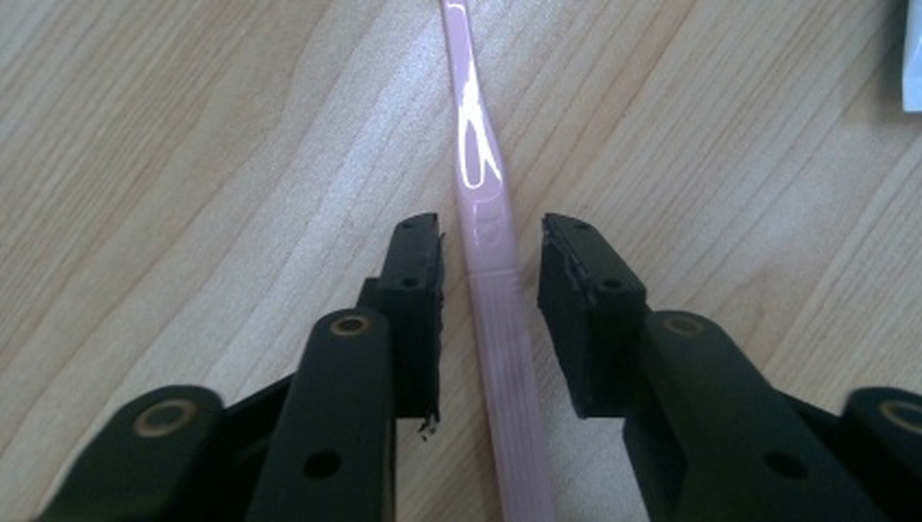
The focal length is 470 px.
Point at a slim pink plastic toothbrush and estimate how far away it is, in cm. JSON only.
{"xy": [490, 246], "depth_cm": 11.9}
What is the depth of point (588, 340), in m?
0.08
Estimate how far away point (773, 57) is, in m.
0.12
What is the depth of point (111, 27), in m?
0.12
